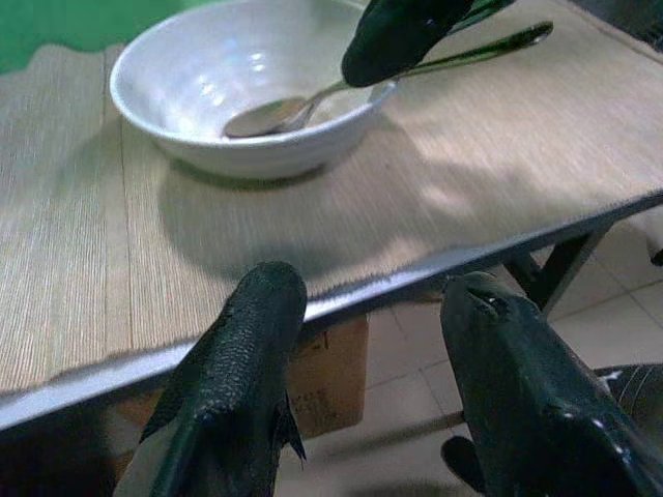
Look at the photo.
The distance between the lens and point (135,240) is twenty-five centimetres.
The estimated depth of point (553,257) from the camera is forty-four centimetres.
From the camera's viewpoint, the farther of point (202,207) and point (362,282) is point (202,207).
The depth of point (348,305) is twenty-two centimetres.
Along the camera's viewing axis, point (377,258) is twenty-three centimetres out.
In the real scene, point (348,305) and point (202,207) are separated by eleven centimetres, point to point.
Point (303,256) lies at roughly twenty-three centimetres from the camera.
A string stretched from point (303,256) to point (553,257) would measure thirty-two centimetres.
